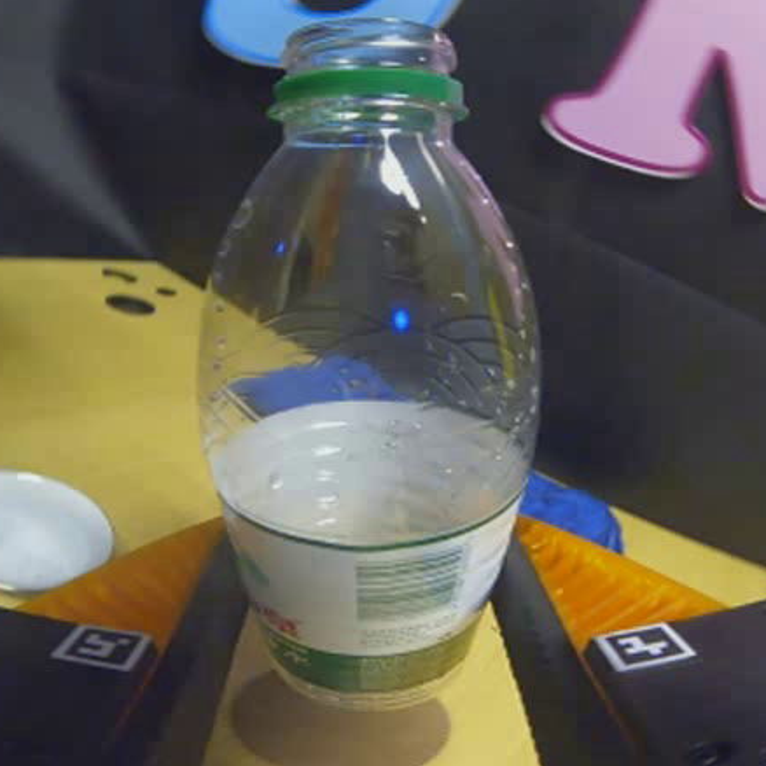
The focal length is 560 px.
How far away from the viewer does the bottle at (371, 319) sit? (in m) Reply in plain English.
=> The range from the camera to the bottle at (371, 319) is 0.085 m.
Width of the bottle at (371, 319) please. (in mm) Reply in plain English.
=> The width of the bottle at (371, 319) is 59 mm.
